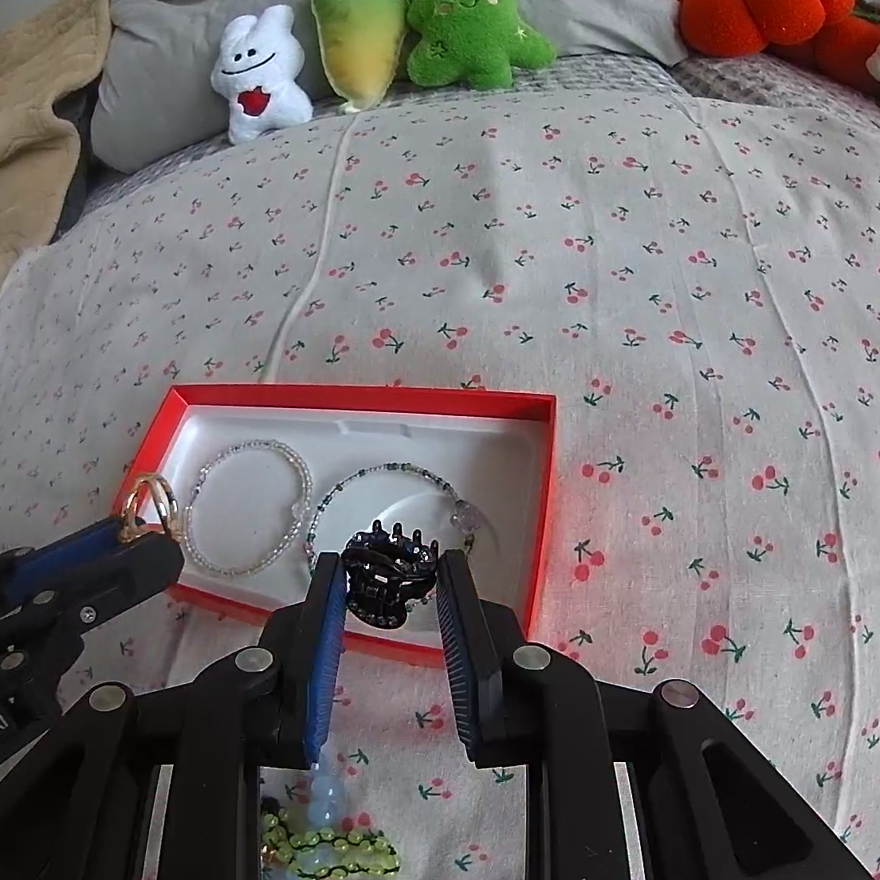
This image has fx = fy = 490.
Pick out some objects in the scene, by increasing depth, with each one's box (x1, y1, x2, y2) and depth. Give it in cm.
1. beaded bracelet: [303, 462, 484, 574], 16.9 cm
2. red and white box: [115, 384, 556, 666], 17.4 cm
3. white plush toy: [210, 5, 312, 143], 42.7 cm

